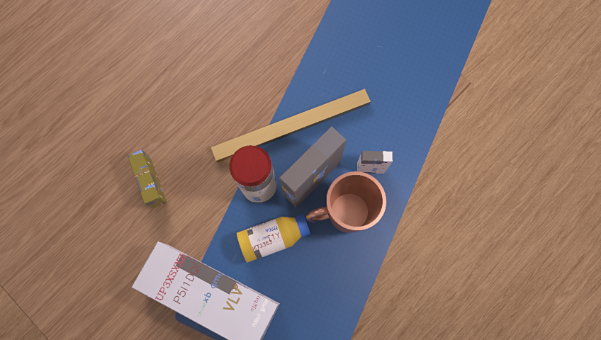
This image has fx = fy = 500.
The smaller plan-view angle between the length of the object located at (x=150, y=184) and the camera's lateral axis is 67 degrees.
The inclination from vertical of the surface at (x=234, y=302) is 90 degrees.
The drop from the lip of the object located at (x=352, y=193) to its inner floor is 97mm.
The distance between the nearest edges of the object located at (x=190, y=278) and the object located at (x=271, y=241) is 30mm.
